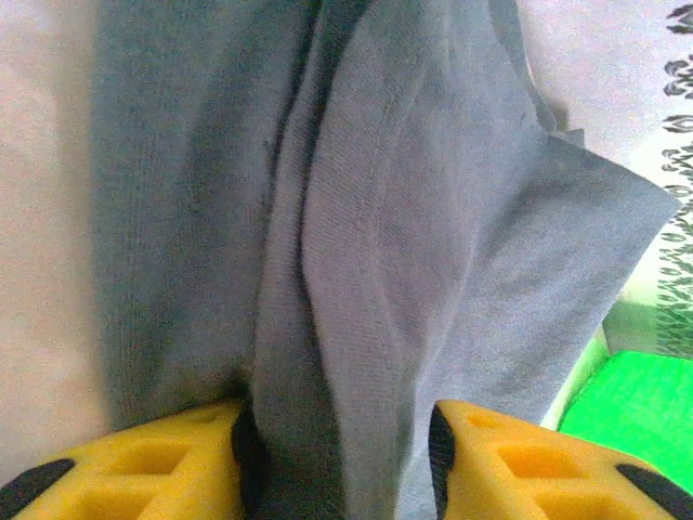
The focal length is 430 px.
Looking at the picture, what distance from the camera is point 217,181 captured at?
3.12 inches

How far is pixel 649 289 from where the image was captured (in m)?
0.37

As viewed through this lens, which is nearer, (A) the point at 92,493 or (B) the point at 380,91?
(A) the point at 92,493

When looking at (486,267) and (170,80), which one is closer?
(170,80)

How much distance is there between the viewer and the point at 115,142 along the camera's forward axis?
0.07 m

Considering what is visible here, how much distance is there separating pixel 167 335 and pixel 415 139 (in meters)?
0.07

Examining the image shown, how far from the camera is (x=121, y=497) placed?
2.32 inches

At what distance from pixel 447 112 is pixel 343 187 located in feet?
0.15

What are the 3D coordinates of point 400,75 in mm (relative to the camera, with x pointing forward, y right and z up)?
(93, 13, 41)

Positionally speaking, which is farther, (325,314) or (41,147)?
(325,314)

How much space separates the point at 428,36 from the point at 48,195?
3.28 inches

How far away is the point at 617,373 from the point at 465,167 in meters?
0.39

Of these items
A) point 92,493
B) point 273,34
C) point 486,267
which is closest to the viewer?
point 92,493

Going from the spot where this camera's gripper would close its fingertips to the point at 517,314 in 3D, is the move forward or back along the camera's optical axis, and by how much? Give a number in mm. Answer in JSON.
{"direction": "forward", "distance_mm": 73}

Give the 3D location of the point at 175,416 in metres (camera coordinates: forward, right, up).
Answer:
(0.080, -0.031, -0.029)

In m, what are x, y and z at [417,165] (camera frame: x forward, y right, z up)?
(0.104, 0.019, 0.024)

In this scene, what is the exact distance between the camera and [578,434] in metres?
0.34

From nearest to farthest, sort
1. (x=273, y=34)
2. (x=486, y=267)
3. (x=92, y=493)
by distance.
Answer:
(x=92, y=493)
(x=273, y=34)
(x=486, y=267)

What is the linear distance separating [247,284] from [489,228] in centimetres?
10.3

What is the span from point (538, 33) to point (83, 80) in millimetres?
178

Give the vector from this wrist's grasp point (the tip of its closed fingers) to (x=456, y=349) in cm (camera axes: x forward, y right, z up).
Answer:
(6.0, 4.2, 0.3)

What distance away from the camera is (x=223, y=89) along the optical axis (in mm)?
78

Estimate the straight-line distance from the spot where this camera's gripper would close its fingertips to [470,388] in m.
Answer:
0.08

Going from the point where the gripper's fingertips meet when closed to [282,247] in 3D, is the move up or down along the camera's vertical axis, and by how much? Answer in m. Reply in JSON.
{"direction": "up", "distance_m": 0.037}

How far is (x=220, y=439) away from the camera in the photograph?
7.2 centimetres

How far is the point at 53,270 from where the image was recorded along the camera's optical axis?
0.06m

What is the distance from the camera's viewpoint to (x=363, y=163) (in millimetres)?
90
